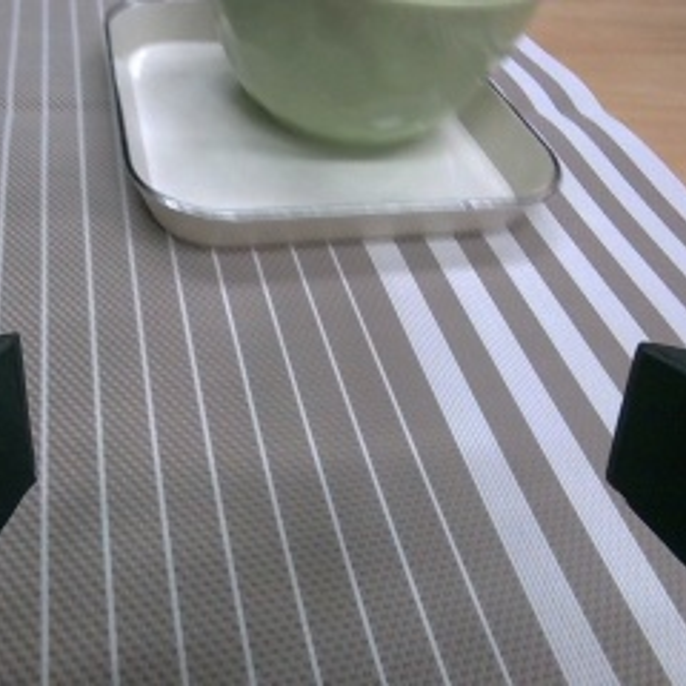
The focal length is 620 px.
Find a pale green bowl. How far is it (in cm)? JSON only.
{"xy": [358, 67], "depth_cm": 19.3}
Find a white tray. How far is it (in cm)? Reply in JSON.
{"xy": [244, 184], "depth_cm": 21.9}
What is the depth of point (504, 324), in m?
0.19
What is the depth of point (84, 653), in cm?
12.1
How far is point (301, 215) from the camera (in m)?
0.19
